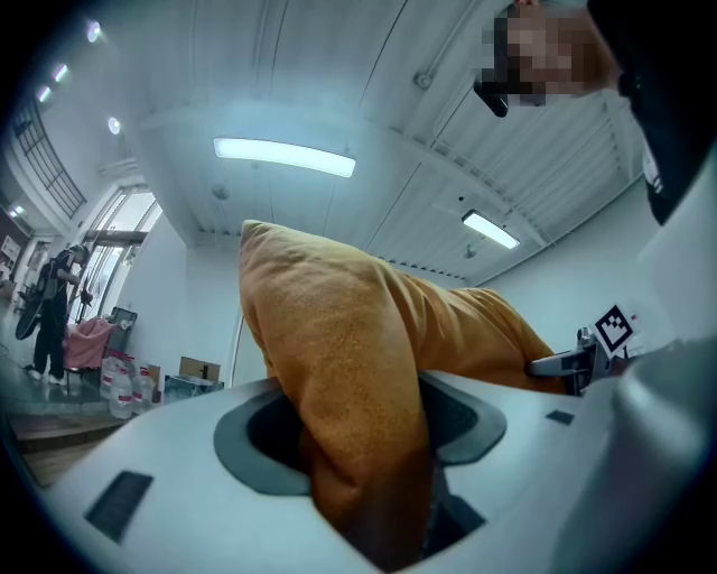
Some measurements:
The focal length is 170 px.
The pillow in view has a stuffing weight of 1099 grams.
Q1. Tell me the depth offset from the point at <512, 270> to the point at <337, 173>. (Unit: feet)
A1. -5.0 feet

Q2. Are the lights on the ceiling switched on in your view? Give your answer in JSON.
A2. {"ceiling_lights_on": true}

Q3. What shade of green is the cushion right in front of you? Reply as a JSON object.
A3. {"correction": "The cushion is not green", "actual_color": "orange-brown"}

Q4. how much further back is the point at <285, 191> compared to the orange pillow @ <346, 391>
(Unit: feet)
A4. 5.4 feet

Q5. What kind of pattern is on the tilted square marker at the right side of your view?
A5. It has a black-and-white pattern of blocky squares, like a fiducial tag.

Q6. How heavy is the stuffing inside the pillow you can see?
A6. 1099 grams

